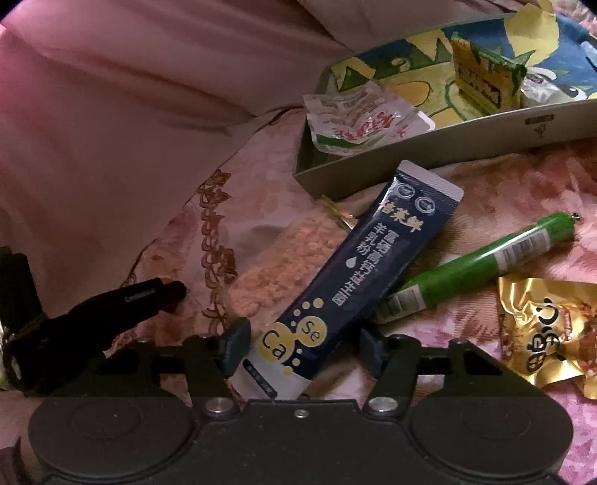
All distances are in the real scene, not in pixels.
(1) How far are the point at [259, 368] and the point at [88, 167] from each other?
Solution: about 461 mm
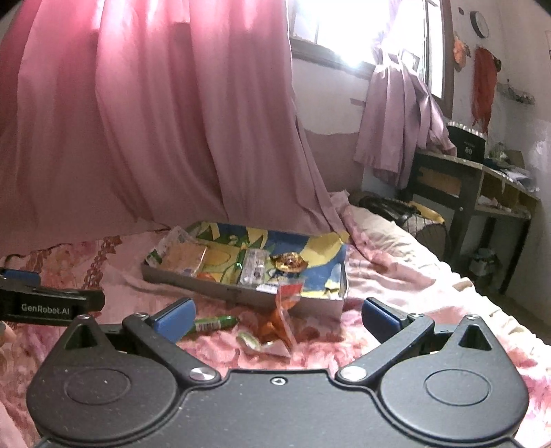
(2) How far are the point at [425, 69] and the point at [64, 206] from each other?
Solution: about 1550 mm
